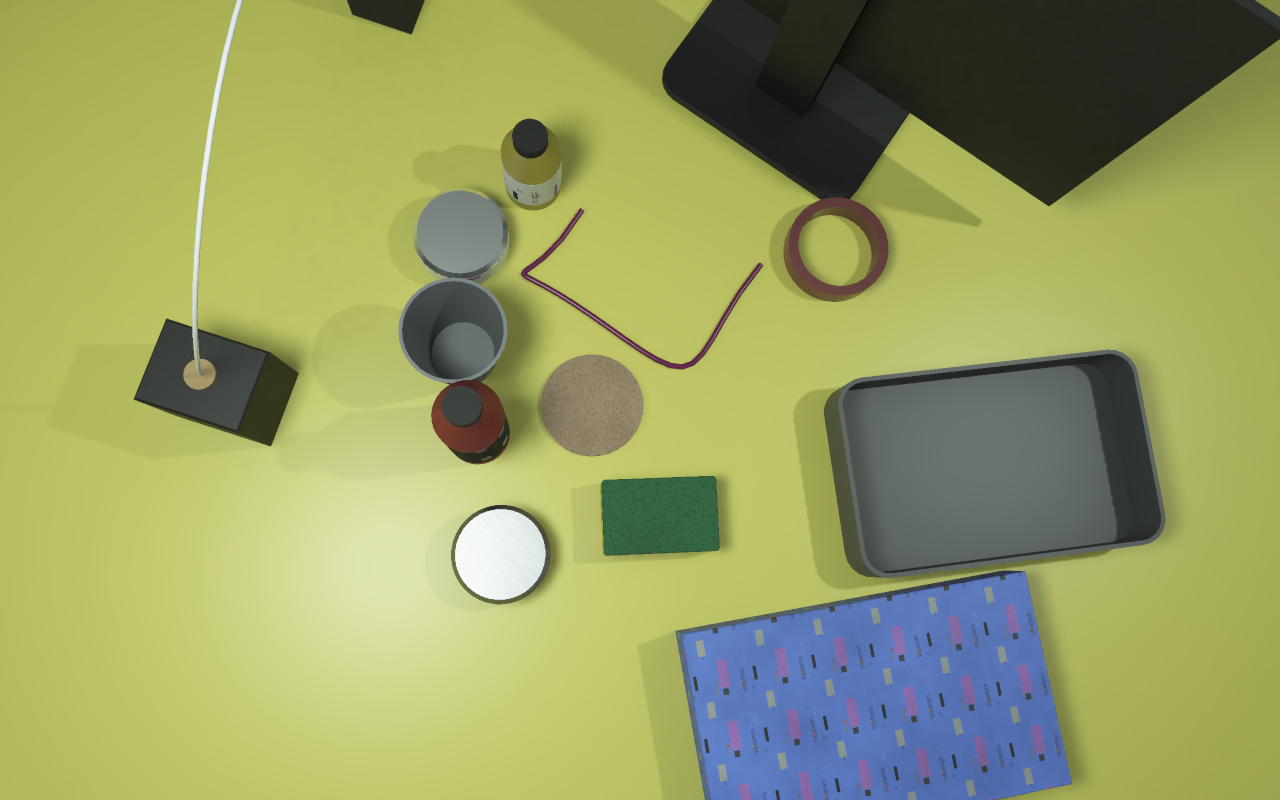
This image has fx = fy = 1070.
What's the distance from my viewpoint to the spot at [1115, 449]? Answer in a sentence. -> It's about 101.1 cm away.
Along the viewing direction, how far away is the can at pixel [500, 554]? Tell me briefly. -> Around 92.2 cm.
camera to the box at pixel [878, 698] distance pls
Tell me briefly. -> Depth: 91.2 cm.
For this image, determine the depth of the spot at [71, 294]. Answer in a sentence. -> The depth is 96.3 cm.
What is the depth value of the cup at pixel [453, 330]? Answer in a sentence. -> It's 98.0 cm away.
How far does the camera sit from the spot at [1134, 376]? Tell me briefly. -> Approximately 97.2 cm.
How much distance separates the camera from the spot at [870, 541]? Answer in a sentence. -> The camera is 98.1 cm from the spot at [870, 541].
